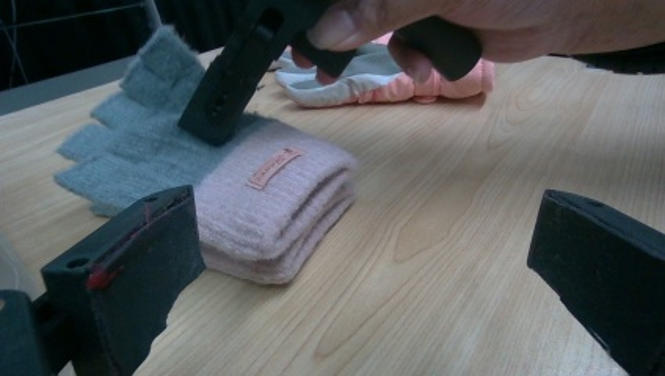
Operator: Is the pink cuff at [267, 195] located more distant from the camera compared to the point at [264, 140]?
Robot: no
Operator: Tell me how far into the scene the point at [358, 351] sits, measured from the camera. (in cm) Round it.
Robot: 13 centimeters
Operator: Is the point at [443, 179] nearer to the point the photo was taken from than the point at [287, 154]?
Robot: no
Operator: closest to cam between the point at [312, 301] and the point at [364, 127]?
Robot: the point at [312, 301]
